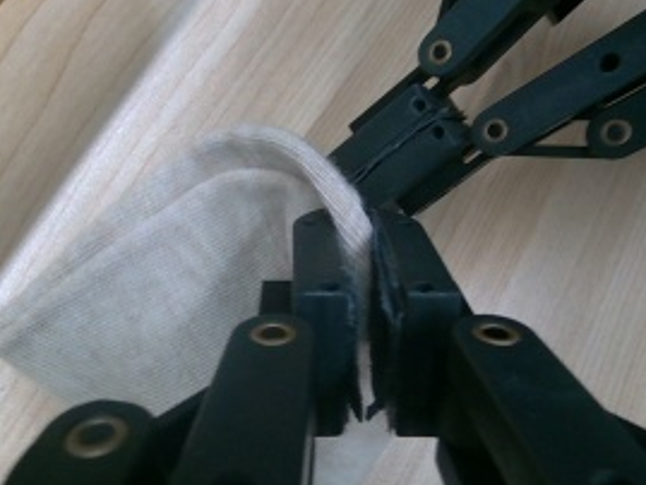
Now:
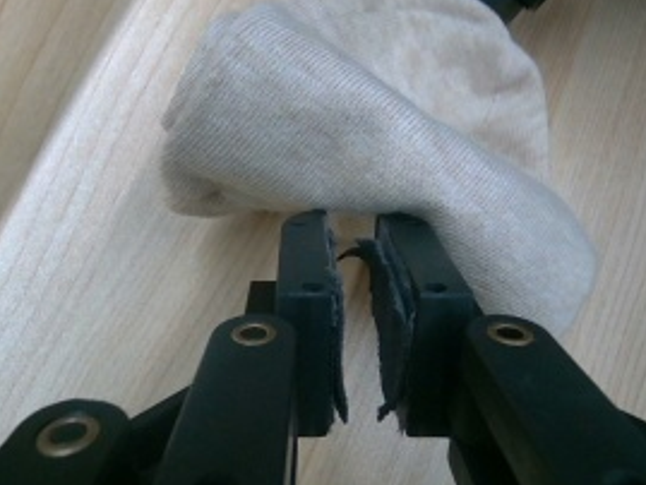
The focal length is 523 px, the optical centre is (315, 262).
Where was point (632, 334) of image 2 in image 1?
out of view
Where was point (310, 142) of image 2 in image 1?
hidden
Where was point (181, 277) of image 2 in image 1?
hidden
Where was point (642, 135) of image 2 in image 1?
[591, 300]
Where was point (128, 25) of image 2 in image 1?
[106, 141]
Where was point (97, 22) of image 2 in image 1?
[74, 135]
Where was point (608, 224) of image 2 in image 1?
hidden
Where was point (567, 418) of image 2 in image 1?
on the gripper
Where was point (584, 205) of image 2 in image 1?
hidden
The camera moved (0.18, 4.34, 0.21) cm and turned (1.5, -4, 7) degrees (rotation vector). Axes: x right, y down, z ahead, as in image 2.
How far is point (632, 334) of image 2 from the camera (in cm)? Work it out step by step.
Match in image 1: out of view, so can't triangulate
Depth by eye ~ 14.2 cm
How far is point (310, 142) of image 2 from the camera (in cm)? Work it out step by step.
Match in image 1: hidden, so can't triangulate
Depth by eye ~ 8.6 cm
